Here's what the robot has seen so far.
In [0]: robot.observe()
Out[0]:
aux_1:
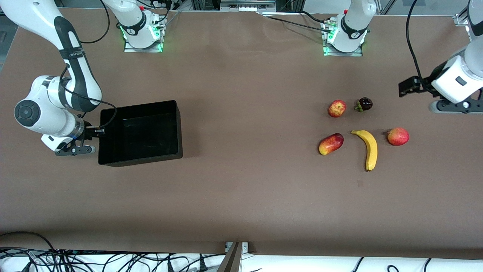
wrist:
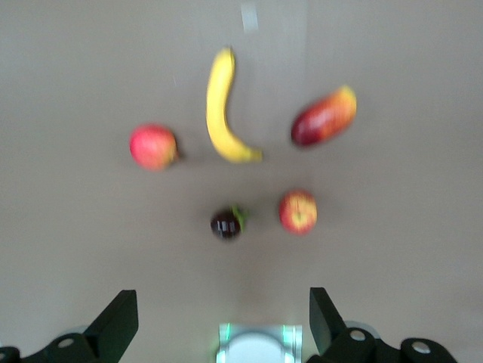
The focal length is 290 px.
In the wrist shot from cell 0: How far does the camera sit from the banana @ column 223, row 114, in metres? 0.498 metres
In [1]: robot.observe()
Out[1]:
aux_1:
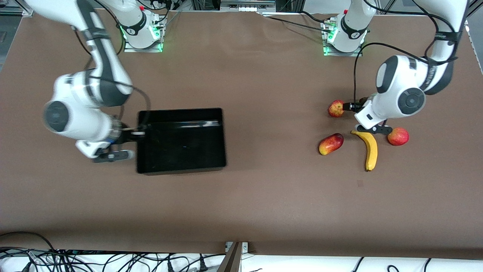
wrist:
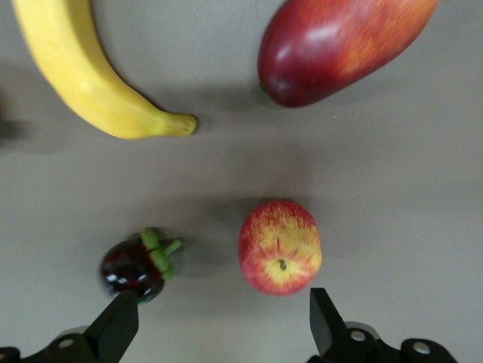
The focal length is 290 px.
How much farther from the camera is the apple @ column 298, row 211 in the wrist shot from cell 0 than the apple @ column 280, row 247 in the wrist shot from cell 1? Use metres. 0.292 metres
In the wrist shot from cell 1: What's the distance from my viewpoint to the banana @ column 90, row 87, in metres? 0.195 metres
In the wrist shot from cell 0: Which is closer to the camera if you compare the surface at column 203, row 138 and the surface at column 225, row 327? the surface at column 203, row 138
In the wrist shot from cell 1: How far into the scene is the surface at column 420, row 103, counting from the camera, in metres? 0.227 metres
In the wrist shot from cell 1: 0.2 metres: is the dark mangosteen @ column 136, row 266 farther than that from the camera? yes
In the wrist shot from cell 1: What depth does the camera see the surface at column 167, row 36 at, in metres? 0.209 metres
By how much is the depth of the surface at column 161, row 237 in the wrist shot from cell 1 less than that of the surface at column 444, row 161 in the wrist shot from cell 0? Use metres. 0.232 metres
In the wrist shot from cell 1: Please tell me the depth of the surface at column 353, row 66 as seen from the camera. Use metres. 0.165 metres
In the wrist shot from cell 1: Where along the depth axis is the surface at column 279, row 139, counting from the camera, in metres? 0.244 metres
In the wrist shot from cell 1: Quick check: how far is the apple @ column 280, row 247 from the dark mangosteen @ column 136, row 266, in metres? 0.129 metres
